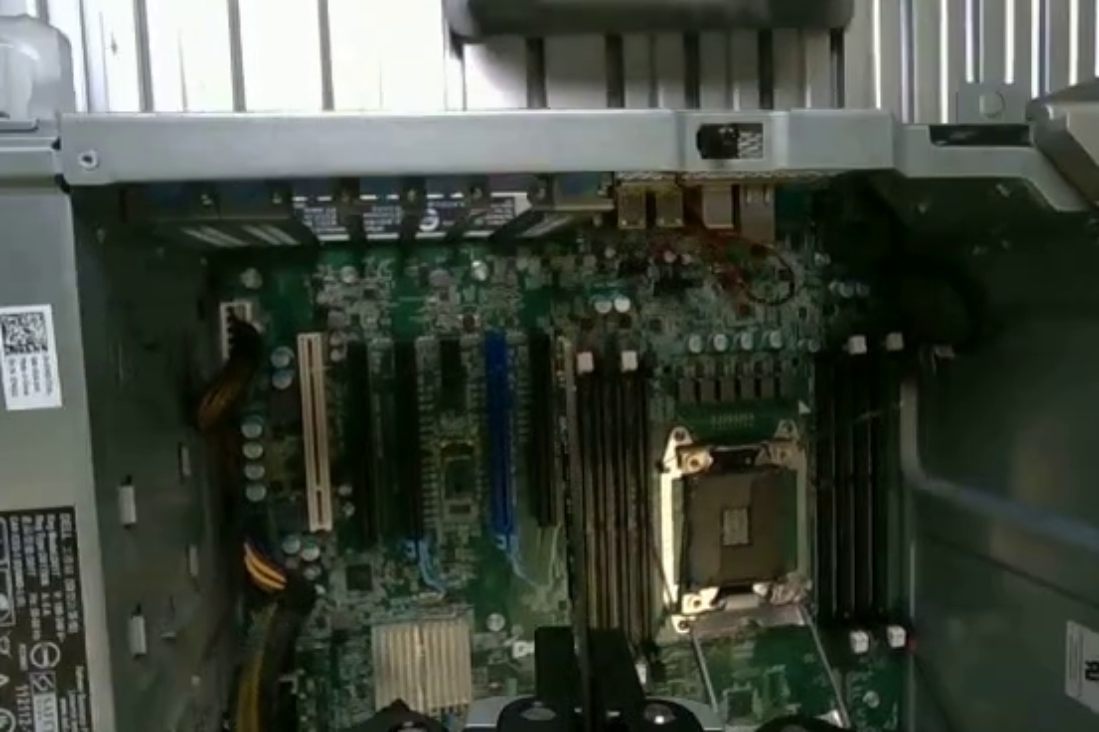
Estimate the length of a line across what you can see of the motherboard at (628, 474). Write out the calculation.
Actual size ≈ 31.3 cm
Edges: (234, 483), (878, 469)
Size in the image = √((878 − 234)² + (483 − 469)²) = 644 px
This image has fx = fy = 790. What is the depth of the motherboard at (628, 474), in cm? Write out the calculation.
Depth = focal length × actual size / size in the image = 790 × 31.3 / 644 = 38.4 cm
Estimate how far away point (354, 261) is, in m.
0.350
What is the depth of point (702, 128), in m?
0.216
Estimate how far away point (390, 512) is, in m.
0.358
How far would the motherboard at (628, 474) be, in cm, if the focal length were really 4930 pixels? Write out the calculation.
Depth = focal length × actual size / size in the image = 4930 × 31.3 / 644 = 239.6 cm
